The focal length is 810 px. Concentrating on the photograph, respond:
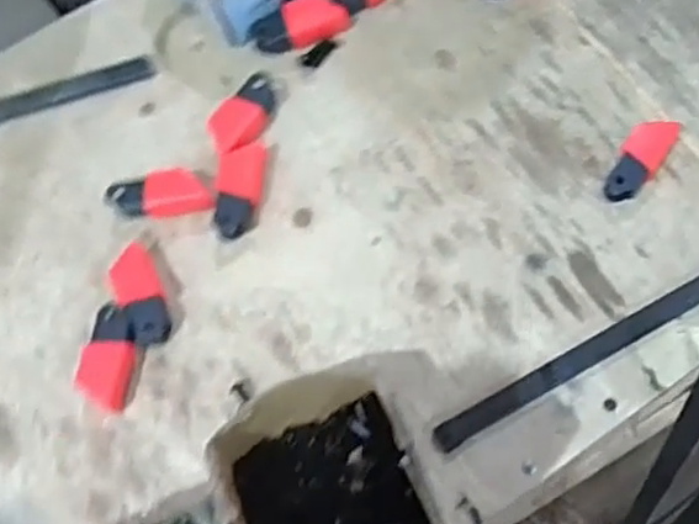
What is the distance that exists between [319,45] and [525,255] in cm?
29.2

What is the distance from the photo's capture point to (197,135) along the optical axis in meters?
0.789

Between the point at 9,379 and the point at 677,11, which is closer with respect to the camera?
the point at 9,379

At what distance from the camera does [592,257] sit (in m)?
0.705

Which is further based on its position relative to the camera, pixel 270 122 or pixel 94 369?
pixel 270 122

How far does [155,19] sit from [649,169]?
19.79 inches

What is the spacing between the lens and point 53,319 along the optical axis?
735mm

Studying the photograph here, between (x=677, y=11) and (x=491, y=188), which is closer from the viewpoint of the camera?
(x=491, y=188)

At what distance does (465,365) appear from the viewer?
2.209 ft

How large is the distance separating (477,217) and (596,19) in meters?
0.259

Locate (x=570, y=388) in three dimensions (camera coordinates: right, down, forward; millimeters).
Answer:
(184, 106, 654)

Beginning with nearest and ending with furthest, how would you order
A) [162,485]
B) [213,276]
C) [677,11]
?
1. [162,485]
2. [213,276]
3. [677,11]

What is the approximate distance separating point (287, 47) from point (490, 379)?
377 mm

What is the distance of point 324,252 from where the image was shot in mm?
734

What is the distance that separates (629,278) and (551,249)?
7.3cm

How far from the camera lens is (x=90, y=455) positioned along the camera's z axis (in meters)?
0.683

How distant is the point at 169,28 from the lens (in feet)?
2.797

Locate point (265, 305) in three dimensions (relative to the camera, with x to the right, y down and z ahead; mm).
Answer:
(-71, 39, 719)

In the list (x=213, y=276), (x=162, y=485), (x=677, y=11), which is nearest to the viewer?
(x=162, y=485)

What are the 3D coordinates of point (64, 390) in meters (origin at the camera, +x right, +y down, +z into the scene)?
(-0.236, 0.109, 0.706)

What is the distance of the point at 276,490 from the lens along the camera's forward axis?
0.632 metres

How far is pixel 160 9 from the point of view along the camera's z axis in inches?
33.77

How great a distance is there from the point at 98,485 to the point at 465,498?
0.977 ft
